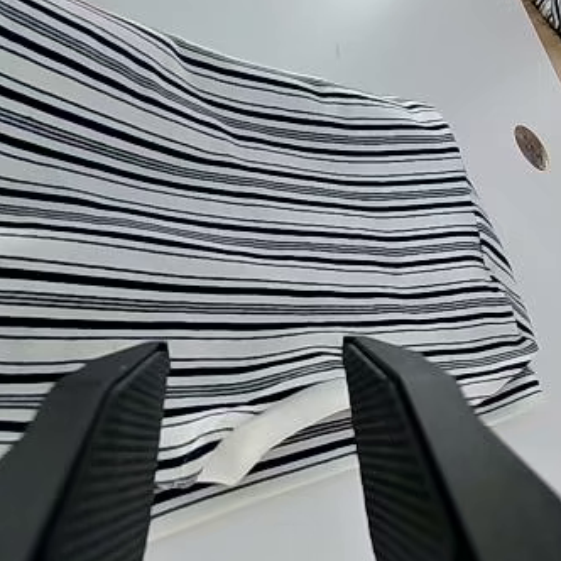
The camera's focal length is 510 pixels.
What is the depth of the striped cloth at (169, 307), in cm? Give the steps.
Real size ≈ 21.5 cm
Edges: (116, 17), (205, 500)
Size in pixels = √((205 - 116)² + (500 - 17)²) = 491 px
Depth = focal length × real size / size in pixels = 510 × 21.5 / 491 = 22.3 cm
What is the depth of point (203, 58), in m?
0.274
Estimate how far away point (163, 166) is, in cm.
23.1
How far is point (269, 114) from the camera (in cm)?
28.4
